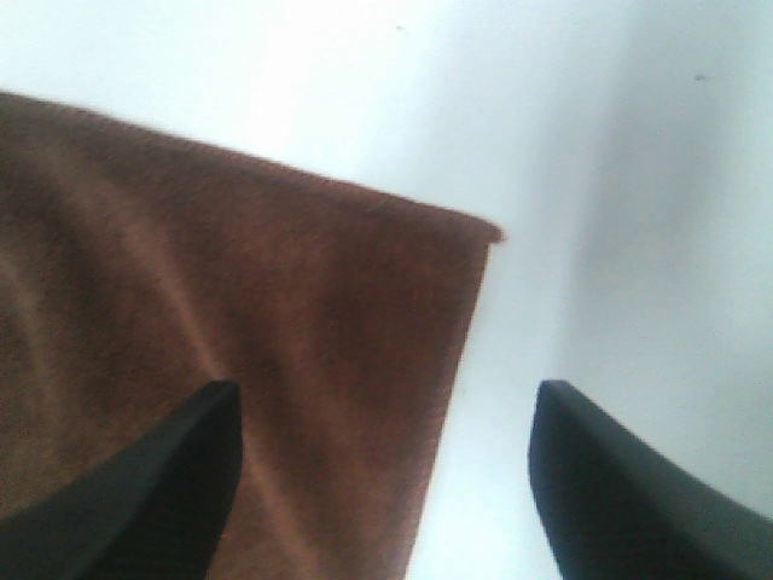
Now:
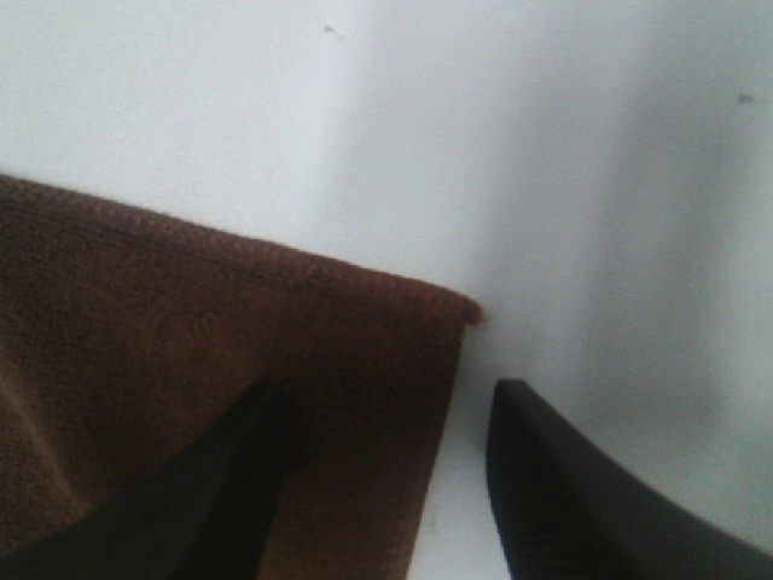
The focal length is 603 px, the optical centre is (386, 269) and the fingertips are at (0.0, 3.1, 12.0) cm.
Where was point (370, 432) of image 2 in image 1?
[420, 322]
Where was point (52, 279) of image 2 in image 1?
[202, 207]
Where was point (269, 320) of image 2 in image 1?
[350, 239]
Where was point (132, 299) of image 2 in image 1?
[256, 222]
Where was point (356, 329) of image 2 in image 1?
[412, 245]
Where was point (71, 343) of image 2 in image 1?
[215, 253]
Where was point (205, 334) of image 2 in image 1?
[306, 248]
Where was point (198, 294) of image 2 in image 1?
[302, 219]
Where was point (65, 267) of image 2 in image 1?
[212, 198]
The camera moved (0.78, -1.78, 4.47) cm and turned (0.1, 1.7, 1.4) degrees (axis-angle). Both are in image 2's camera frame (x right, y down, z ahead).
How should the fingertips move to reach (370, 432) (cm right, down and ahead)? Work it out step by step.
In image 1: (420, 322)
Lens distortion: small
Corrected for the turn = (420, 322) rotated by (-0.1, -1.7, -1.4) degrees = (403, 322)
Shift in y = 322 − 432 = -110 px
Pixels from centre = 322 − 269 = 53 px
Depth = (focal length × move down − pixels from centre × move ahead) / shift = (603 × (-1.78) − 53 × 4.47) / (-110) = (-1073.34 − 236.91) / (-110) = -1310.25 / (-110) = 11.9 cm
Right of the camera = (x − centre x) × depth / focal length = (370 − 386) × 11.9 / 603 = -0.3 cm
Down from the camera = (y − centre y) × depth / focal length = (432 − 269) × 11.9 / 603 = 3.2 cm
Offset = (right, down, depth) − fingertips = (-0.3, 3.2, 11.9) − (0.0, 3.1, 12.0) = (-0.3, 0.1, -0.1) cm
Between the fingers? yes
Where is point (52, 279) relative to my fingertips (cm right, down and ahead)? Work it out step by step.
In image 1: (202, 207)
Lens distortion: small
Corrected for the turn = (202, 207) rotated by (-0.1, -1.7, -1.4) degrees = (181, 212)
Shift in x = 181 − 52 = 129 px
Pixels from centre = 181 − 386 = -205 px
Depth = (focal length × move right − pixels from centre × move ahead) / shift = (603 × 0.78 − (-205) × 4.47) / 129 = (470.34 − (-916.35)) / 129 = 1386.69 / 129 = 10.7 cm
Right of the camera = (x − centre x) × depth / focal length = (52 − 386) × 10.7 / 603 = -5.9 cm
Down from the camera = (y − centre y) × depth / focal length = (279 − 269) × 10.7 / 603 = 0.2 cm
Offset = (right, down, depth) − fingertips = (-5.9, 0.2, 10.7) − (0.0, 3.1, 12.0) = (-5.9, -2.9, -1.3) cm
Between the fingers? no
